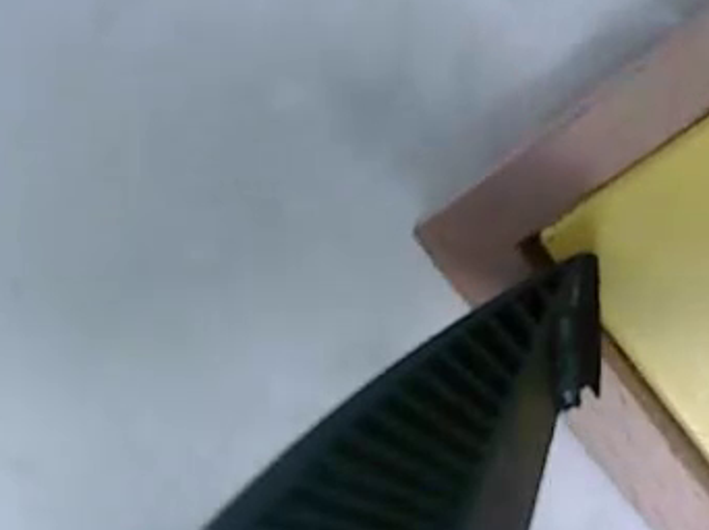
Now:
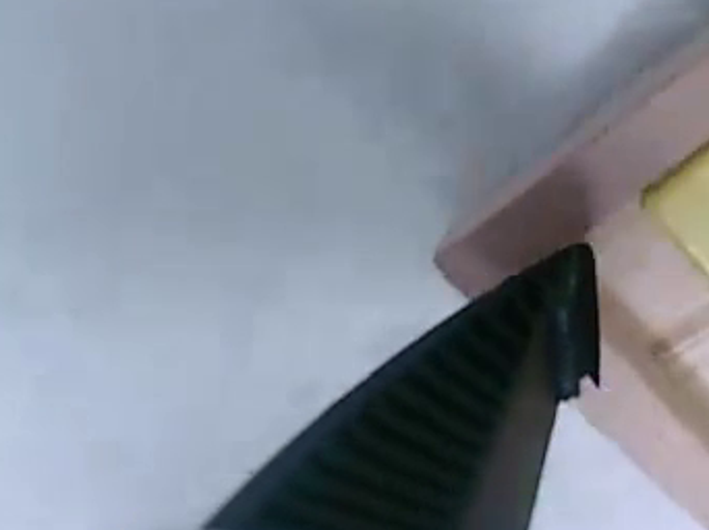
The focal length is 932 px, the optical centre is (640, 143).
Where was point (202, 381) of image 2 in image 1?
[153, 391]
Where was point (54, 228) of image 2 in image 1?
[19, 210]
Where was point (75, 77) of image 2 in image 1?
[67, 47]
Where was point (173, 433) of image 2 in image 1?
[113, 451]
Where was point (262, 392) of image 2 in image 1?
[217, 405]
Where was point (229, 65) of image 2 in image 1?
[229, 42]
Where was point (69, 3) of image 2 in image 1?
out of view
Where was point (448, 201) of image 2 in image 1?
[439, 198]
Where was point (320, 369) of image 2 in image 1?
[283, 380]
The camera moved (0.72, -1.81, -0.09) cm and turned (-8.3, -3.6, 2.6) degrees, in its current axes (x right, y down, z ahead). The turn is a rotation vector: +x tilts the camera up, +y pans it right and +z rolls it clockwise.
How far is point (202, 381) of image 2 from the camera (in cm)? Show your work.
Match in image 1: (153, 391)
Lens distortion: small
Without the rotation = (153, 391) rotated by (8.3, 3.6, -2.6) degrees = (246, 265)
Disparity in y = 265 - 381 = -116 px
Pixels from centre = 265 - 143 = 122 px
Depth = (focal length × move down - pixels from centre × move ahead) / disparity = (932 × (-1.81) - 122 × (-0.09)) / (-116) = (-1686.92 - (-10.98)) / (-116) = -1675.94 / (-116) = 14.4 cm
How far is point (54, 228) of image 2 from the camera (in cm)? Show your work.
Match in image 1: (19, 210)
Lens distortion: small
Without the rotation = (19, 210) rotated by (8.3, 3.6, -2.6) degrees = (102, 101)
Disparity in y = 101 - 228 = -127 px
Pixels from centre = 101 - 143 = -42 px
Depth = (focal length × move down - pixels from centre × move ahead) / disparity = (932 × (-1.81) - (-42) × (-0.09)) / (-127) = (-1686.92 - 3.78) / (-127) = -1690.7 / (-127) = 13.3 cm
